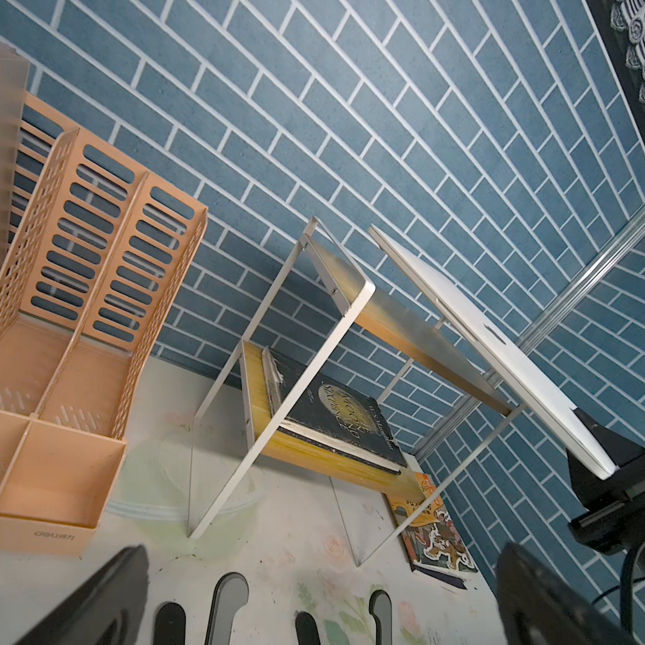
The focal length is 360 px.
Input: From the fingertips, how far forward (along the gripper axis) is the worn black book at x=337, y=420? Answer in a sentence.
Output: It's 31.3cm.
Input: Need the left-right offset of the worn black book at x=337, y=420 wrt the fingertips. Tell me briefly.
Output: Approximately 1.9cm right.
